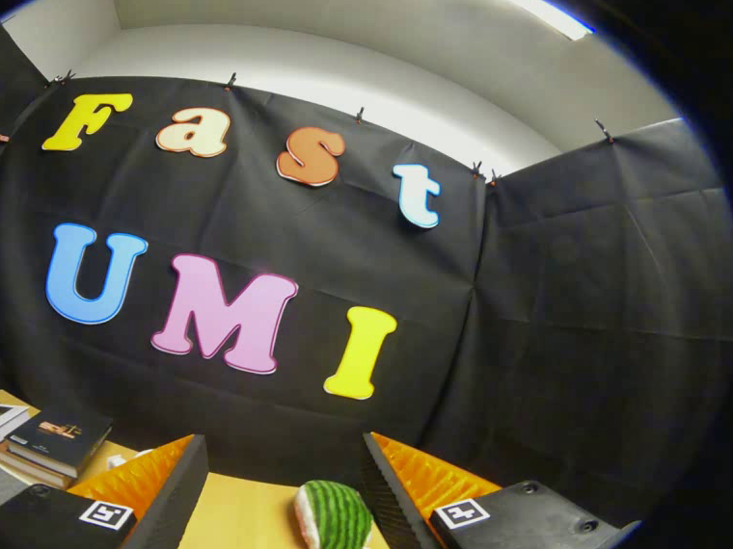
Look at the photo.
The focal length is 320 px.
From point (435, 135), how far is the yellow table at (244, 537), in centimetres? around 183.8 cm
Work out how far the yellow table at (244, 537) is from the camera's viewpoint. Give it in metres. around 0.358 m
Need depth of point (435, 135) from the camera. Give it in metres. around 1.438 m
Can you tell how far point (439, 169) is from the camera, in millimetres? around 1191 mm
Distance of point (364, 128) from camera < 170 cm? yes
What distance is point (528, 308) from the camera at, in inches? around 34.7 in
